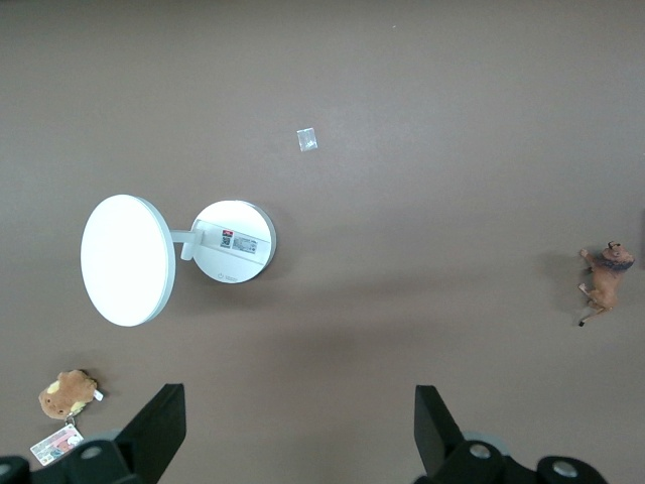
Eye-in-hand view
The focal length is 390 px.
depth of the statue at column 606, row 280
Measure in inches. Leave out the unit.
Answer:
20.6
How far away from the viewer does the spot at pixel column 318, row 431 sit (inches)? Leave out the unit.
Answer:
23.9
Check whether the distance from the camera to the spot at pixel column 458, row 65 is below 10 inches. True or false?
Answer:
False.
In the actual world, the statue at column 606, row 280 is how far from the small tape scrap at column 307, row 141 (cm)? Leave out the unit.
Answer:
45.0
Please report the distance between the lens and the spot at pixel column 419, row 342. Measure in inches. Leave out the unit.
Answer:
22.8
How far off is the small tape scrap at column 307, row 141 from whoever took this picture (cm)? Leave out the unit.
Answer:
55.6
